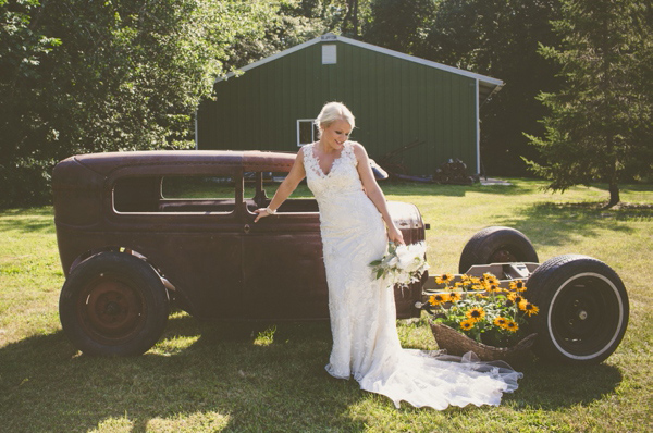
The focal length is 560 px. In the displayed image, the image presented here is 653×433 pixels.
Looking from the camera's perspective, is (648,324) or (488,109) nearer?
(648,324)

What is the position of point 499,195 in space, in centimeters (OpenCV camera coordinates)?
(544, -67, 1777)

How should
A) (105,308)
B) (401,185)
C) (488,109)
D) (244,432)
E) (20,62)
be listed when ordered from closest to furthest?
(244,432), (105,308), (20,62), (401,185), (488,109)

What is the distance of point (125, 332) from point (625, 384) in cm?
376

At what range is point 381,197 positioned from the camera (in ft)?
13.6

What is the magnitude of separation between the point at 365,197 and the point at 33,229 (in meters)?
8.95

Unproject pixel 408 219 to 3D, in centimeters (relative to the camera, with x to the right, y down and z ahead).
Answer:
(70, 2, 481)

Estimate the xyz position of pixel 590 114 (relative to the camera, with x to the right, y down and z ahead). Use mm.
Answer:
(6660, -2568, 14227)

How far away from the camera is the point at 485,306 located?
4449 millimetres

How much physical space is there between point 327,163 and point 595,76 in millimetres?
12869

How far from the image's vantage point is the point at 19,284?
22.6ft

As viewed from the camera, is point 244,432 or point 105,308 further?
point 105,308

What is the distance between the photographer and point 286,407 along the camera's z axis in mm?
3668

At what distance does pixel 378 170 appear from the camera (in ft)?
15.0

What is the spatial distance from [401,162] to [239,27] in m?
8.10

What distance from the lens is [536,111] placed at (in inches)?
1231

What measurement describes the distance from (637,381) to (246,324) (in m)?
3.34

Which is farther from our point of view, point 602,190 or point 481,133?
point 481,133

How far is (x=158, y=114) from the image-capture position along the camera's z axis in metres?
19.1

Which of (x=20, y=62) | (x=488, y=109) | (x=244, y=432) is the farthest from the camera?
(x=488, y=109)

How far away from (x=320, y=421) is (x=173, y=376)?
1298mm

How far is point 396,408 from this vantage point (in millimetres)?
3664

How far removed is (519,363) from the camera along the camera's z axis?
14.2 feet
